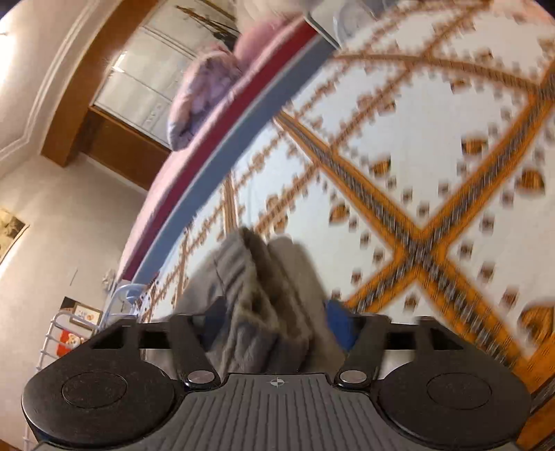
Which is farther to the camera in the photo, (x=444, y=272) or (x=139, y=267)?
(x=139, y=267)

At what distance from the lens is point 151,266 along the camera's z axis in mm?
1263

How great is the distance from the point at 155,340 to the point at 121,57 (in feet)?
13.312

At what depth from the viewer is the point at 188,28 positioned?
2387 mm

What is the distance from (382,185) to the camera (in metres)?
0.205

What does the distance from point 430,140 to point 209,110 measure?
1160mm

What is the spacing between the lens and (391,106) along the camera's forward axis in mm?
239

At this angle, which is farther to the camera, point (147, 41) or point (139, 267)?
point (147, 41)

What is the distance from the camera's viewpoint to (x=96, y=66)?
231.4cm

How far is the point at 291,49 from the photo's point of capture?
844 millimetres

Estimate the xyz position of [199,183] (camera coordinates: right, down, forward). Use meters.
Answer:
(-0.339, -0.240, 1.060)

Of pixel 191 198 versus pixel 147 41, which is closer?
pixel 191 198

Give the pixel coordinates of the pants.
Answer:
(263, 297)

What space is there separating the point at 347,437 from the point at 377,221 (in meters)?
0.176

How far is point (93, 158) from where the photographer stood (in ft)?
11.224

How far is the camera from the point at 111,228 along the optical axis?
3098mm

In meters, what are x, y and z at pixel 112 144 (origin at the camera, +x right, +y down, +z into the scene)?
(-2.641, -1.500, 3.319)
